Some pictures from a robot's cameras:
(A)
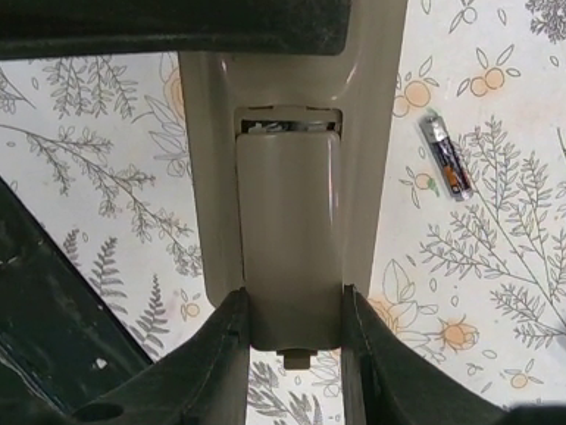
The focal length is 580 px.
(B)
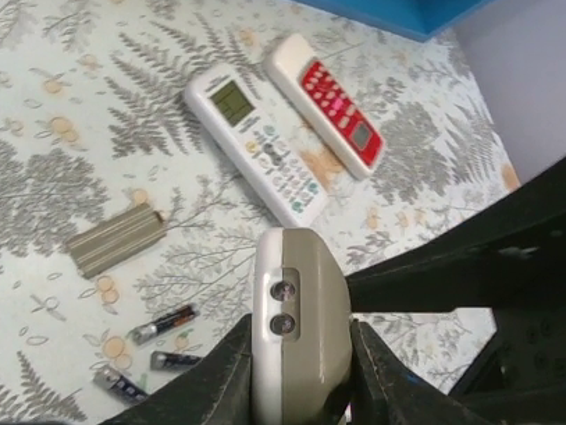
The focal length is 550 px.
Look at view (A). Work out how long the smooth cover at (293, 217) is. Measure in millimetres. I'd guess 53 mm.
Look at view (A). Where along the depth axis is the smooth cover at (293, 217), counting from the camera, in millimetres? About 136 mm.
